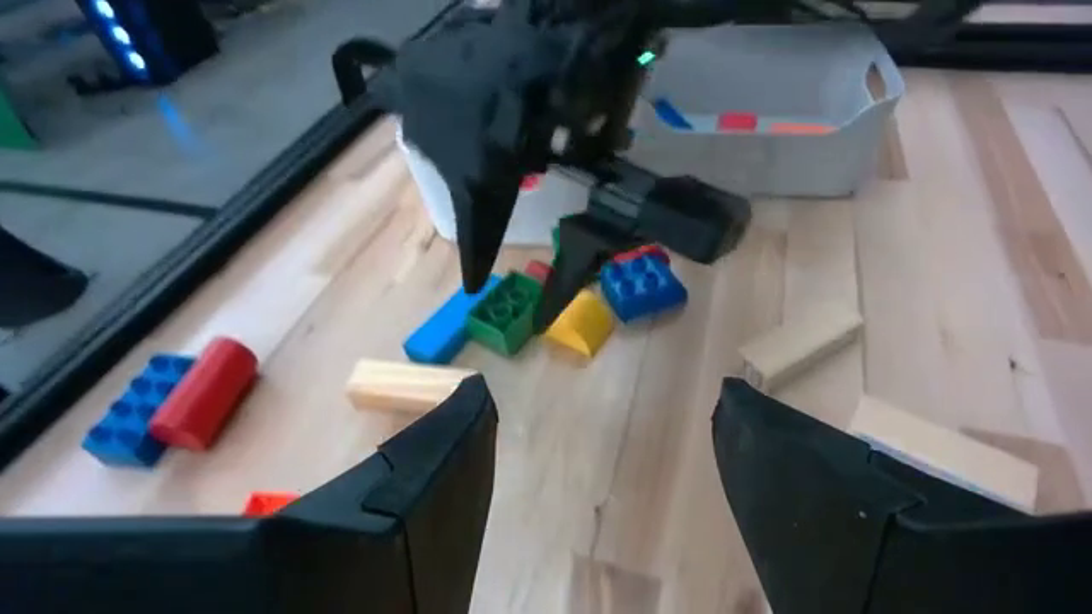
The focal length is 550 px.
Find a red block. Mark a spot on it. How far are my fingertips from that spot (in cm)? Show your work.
Where the fingertips would meet: at (602, 408), depth ~ 11.0 cm
Red block: at (198, 406), depth ~ 30.1 cm
Forward = object depth - fingertip depth = 30.1 - 11.0 = 19.1 cm
Right of the fingertips ~ -20.4 cm
Down from the fingertips ~ 3.3 cm
Straight-line distance = sqrt(forward**2 + right**2 + down**2) = sqrt(19.1**2 + (-20.4)**2 + 3.3**2) = 28.1 cm
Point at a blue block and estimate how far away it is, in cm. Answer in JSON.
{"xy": [120, 442], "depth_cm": 28.9}
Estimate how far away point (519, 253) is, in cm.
40.5
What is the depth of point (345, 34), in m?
3.476
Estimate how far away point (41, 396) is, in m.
0.324
